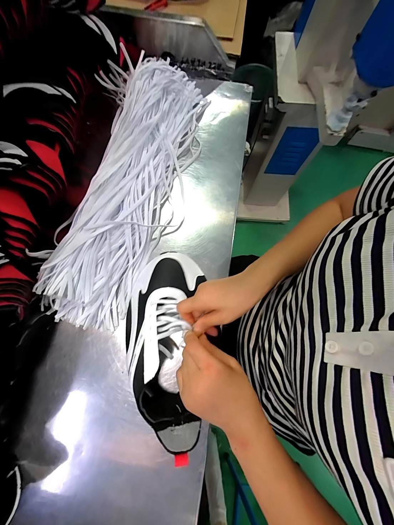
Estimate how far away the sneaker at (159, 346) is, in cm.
33.6
